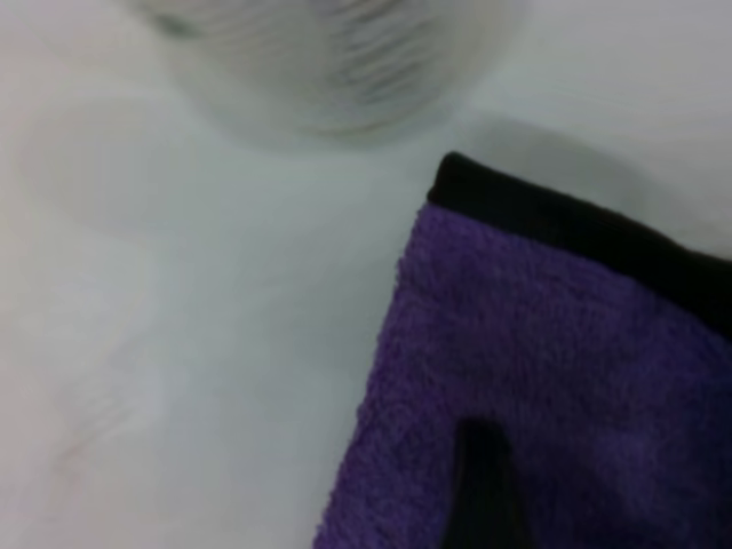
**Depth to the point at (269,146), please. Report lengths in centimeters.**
15.0 centimeters

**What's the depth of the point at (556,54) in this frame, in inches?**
5.6 inches

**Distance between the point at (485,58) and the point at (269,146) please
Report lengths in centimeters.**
4.9 centimeters

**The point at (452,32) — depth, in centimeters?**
14.8 centimeters

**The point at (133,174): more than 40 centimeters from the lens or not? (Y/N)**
N

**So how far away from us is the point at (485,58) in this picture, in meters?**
0.143 meters

